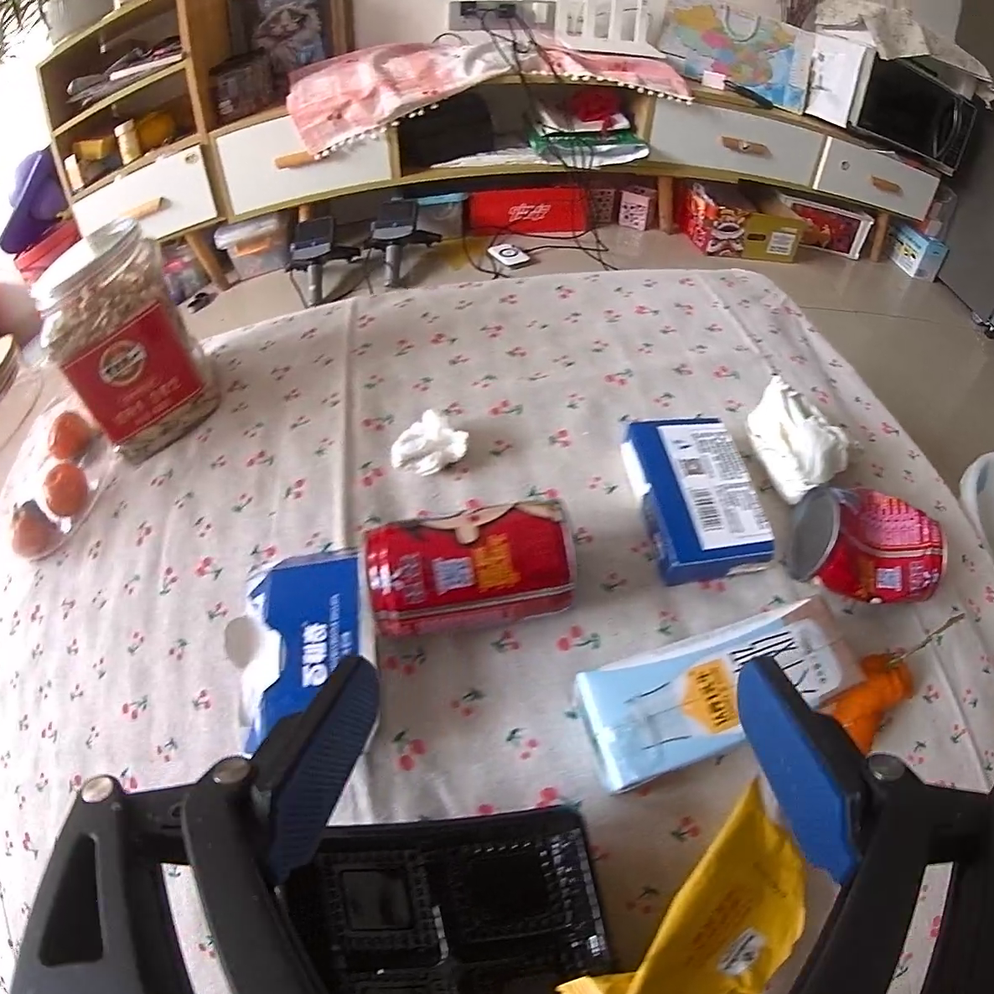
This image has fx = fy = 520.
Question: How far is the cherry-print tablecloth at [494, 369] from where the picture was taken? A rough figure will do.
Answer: 13 inches

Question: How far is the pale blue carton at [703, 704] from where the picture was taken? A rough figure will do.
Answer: 7 inches

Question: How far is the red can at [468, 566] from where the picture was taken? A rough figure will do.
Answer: 8 inches

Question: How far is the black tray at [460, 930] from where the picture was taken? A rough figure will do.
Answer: 6 inches

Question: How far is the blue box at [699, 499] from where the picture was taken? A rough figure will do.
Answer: 10 inches

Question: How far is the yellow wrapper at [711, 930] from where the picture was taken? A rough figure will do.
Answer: 5 inches

